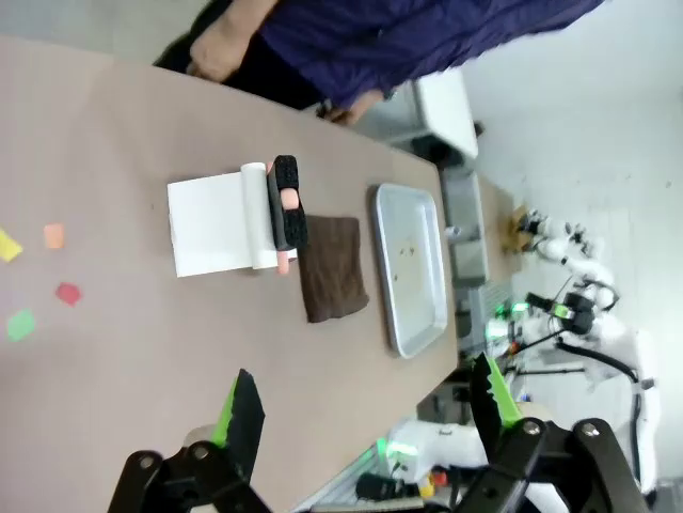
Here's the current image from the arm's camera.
Between the spot at pixel (553, 180) and the spot at pixel (114, 319), the one that lies farther from the camera is the spot at pixel (553, 180).
Of the spot at pixel (496, 226) and the spot at pixel (225, 351), the more remote from the camera is the spot at pixel (496, 226).
The camera is separated from the spot at pixel (97, 455) by 11.2 inches.
The camera is separated from the spot at pixel (574, 111) by 126.2 inches.
